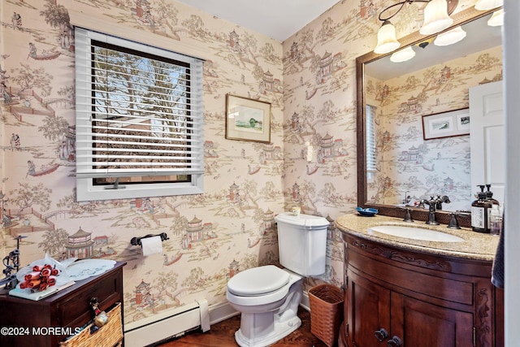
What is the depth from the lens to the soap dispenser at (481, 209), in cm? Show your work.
Opposite edges: (482, 184), (480, 232)
Real span across the line of sight: about 23.7 cm
Span in the image = sqrt((482 - 480)^2 + (232 - 184)^2) = 48 px
Focal length: about 240 px
Depth = focal length * real span / span in the image = 240 * 23.7 / 48 = 118.5 cm
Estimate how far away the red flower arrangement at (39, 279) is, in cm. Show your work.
Opposite edges: (18, 284), (56, 280)
Real span across the line of sight: about 17.1 cm
Span in the image = sqrt((56 - 18)^2 + (284 - 280)^2) = 38 px
Depth = focal length * real span / span in the image = 240 * 17.1 / 38 = 108.0 cm
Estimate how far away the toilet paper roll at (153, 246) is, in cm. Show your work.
Opposite edges: (141, 248), (162, 244)
Real span across the line of sight: about 14.9 cm
Span in the image = sqrt((162 - 141)^2 + (248 - 244)^2) = 21 px
Depth = focal length * real span / span in the image = 240 * 14.9 / 21 = 170.3 cm
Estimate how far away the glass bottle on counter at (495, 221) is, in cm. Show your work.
Opposite edges: (496, 204), (494, 235)
Real span across the line of sight: about 14.7 cm
Span in the image = sqrt((496 - 494)^2 + (235 - 204)^2) = 31 px
Depth = focal length * real span / span in the image = 240 * 14.7 / 31 = 113.8 cm
